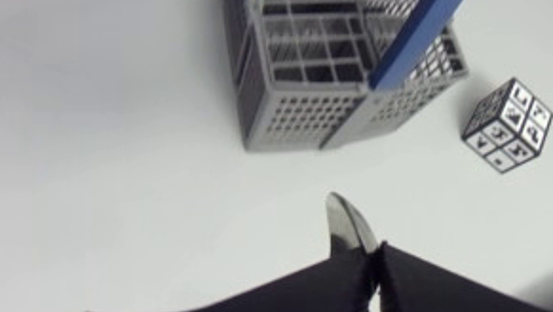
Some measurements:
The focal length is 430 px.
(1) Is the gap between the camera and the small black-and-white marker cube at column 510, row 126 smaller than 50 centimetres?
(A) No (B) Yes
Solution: B
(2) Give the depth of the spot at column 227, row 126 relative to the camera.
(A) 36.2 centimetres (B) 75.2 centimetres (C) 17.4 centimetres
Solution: A
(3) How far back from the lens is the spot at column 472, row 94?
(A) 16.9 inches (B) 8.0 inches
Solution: A
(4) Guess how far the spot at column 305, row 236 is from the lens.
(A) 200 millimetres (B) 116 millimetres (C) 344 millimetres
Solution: C
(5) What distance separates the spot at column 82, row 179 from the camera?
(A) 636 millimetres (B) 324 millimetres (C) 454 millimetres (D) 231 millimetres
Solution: B
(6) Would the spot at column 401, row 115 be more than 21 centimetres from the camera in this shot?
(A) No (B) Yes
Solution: B
